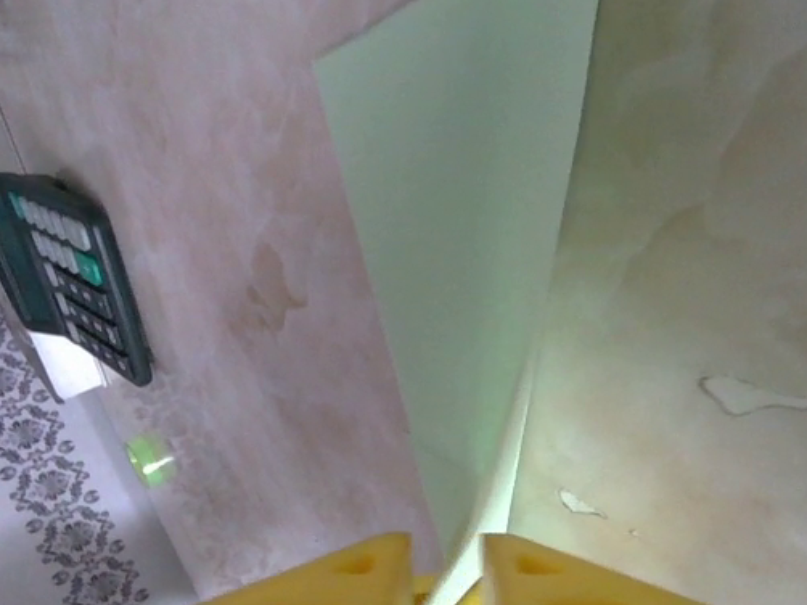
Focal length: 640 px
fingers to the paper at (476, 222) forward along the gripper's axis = 5.6 cm
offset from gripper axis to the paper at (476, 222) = right: 0.6 cm, then up: 3.5 cm
